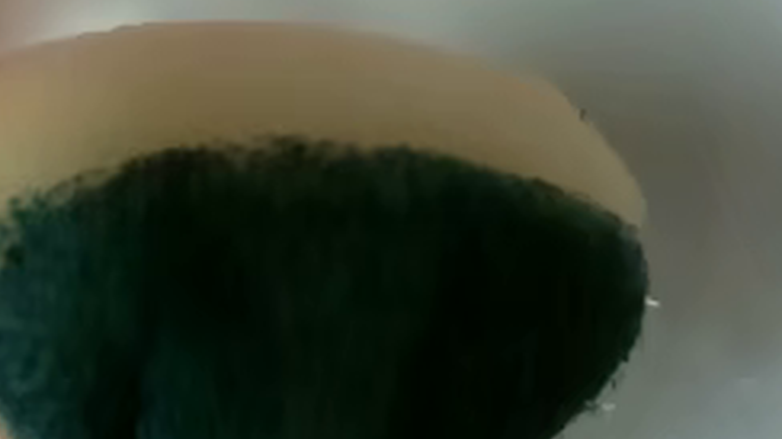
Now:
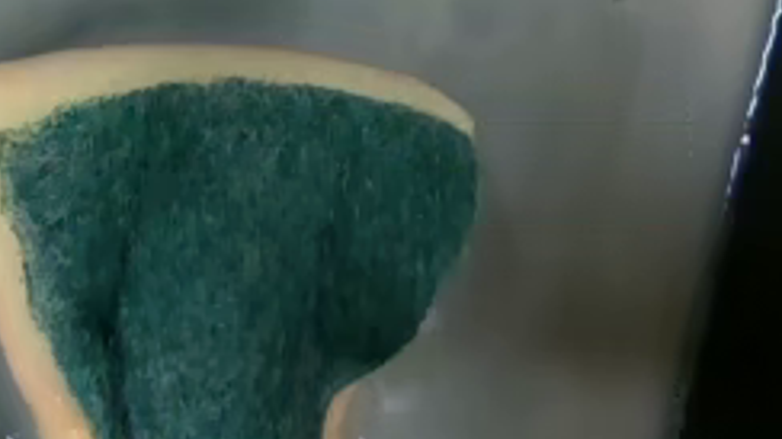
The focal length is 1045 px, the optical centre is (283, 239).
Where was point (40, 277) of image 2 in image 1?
moved
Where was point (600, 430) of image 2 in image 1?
out of view
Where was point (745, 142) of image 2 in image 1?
out of view
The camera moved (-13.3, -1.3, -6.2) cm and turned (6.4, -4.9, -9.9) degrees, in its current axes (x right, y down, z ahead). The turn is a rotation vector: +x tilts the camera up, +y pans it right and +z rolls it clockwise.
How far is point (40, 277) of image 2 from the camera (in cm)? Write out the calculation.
Same point in image 1: it moved, so can't triangulate
Depth by eye ≈ 10.1 cm
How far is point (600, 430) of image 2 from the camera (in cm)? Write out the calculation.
Same point in image 1: out of view, so can't triangulate
Depth by eye ≈ 14.3 cm
